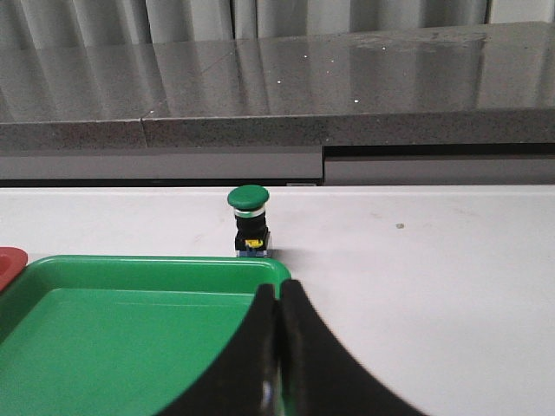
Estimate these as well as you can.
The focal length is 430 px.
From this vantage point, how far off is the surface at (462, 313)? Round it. 35 cm.
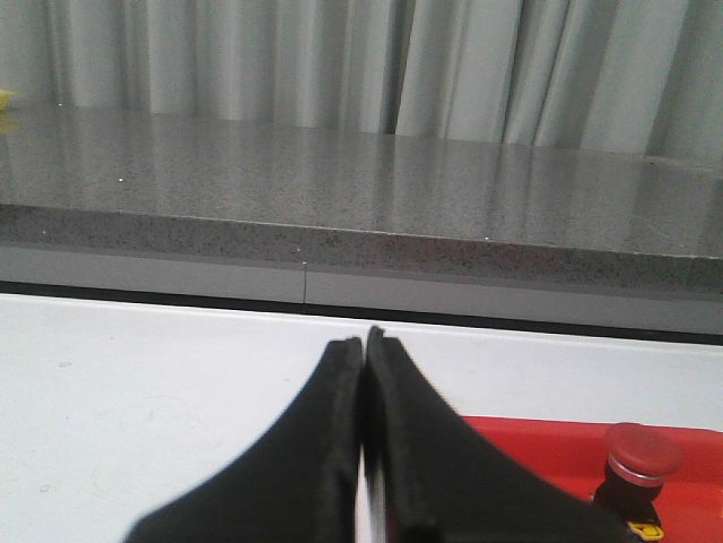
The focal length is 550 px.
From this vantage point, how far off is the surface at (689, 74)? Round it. 116 cm.
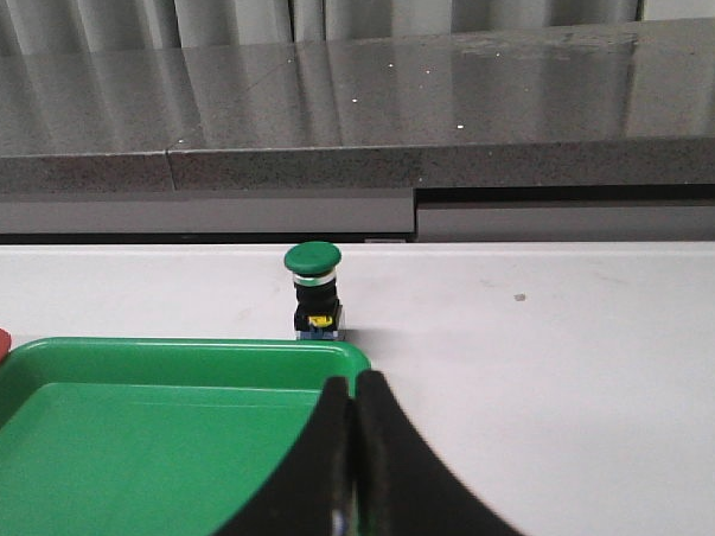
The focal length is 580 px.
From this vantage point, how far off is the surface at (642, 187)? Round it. 52 cm.
